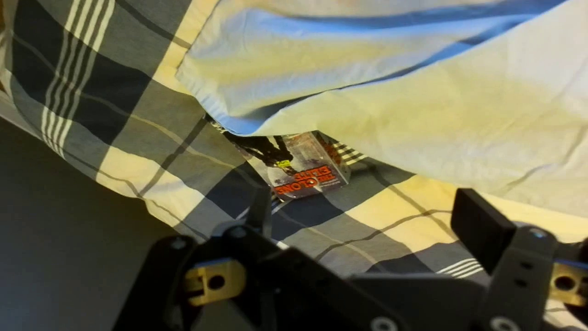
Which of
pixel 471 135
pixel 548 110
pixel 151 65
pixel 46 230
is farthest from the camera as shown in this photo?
pixel 46 230

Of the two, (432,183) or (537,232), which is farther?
(432,183)

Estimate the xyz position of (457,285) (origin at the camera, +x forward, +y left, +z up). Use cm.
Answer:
(9.3, -4.4, -3.3)

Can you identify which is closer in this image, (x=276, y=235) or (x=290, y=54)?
(x=290, y=54)

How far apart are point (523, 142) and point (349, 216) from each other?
0.866ft

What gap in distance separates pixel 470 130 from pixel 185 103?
0.311 meters

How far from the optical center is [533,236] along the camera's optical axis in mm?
113

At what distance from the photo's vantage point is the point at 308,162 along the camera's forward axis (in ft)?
1.373

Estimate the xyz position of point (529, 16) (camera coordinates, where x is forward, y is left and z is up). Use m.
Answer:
(0.208, -0.144, 0.093)

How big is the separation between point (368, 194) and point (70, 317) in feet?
4.012

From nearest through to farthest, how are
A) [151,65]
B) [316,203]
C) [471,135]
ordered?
[471,135] → [151,65] → [316,203]

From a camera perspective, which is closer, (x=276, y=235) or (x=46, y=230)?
(x=276, y=235)

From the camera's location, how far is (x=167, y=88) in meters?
0.396

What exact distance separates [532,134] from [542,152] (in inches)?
0.84

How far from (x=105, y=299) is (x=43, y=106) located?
99.7cm

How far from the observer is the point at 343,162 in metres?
0.416

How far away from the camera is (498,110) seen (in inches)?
10.00

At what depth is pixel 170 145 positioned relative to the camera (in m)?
0.468

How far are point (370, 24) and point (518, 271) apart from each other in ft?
0.672

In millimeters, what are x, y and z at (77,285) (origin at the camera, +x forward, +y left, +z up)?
(1204, 783, -423)

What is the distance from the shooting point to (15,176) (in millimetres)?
1287

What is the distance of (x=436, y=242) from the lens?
0.500 m

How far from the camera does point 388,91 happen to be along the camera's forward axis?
27.1 cm
